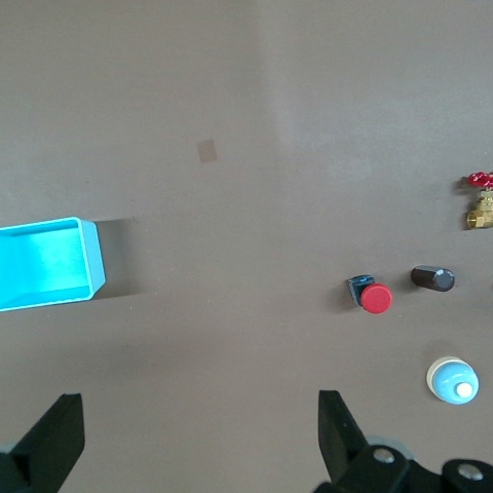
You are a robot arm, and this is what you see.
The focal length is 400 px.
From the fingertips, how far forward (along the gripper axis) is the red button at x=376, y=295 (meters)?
0.328

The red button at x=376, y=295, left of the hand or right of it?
right

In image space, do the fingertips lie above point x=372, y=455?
yes

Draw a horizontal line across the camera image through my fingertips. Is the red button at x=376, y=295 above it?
yes

